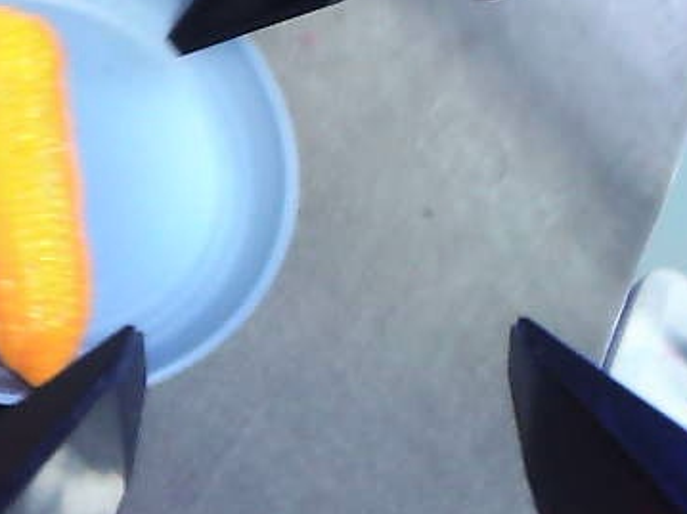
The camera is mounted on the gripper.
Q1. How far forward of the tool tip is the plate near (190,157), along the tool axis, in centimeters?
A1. 30.6 cm.

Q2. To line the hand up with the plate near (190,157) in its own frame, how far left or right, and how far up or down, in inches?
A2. 2.8 in to the left, 3.7 in down.

